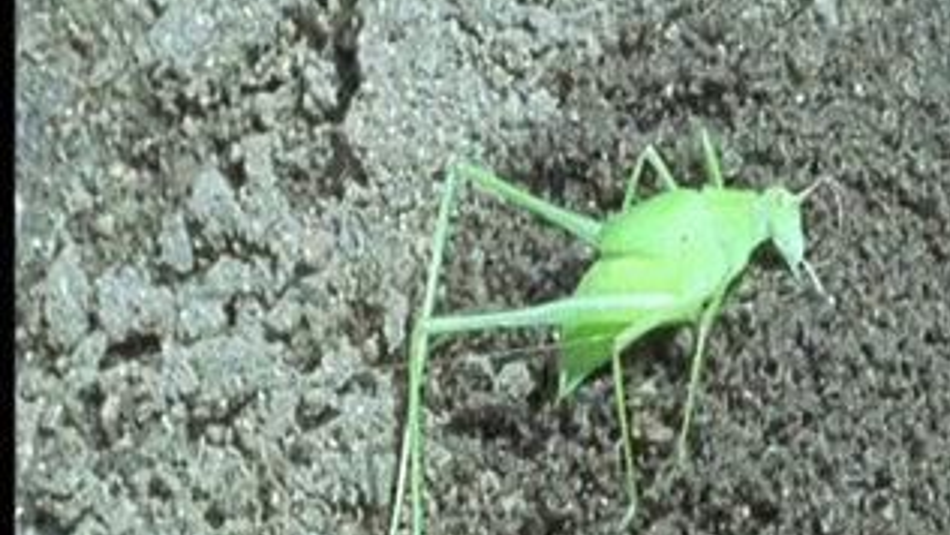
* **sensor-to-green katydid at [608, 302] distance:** 29.4 cm
